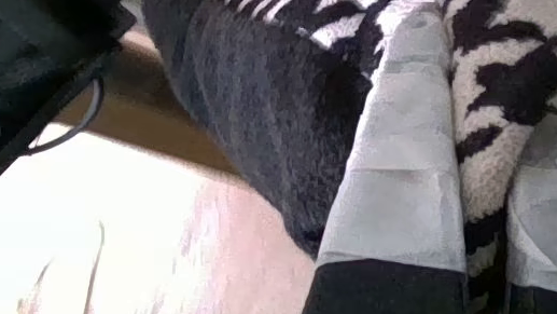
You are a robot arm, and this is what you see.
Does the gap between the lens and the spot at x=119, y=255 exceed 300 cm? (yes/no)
No
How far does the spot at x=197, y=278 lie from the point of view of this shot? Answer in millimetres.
1208 mm, roughly.
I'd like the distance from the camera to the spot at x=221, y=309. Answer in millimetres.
Roughly 1106 mm.
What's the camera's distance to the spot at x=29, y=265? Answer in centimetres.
205.1 cm, roughly.
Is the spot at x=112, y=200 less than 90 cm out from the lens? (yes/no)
No
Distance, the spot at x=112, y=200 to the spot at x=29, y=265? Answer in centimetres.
Close to 51.2 cm.
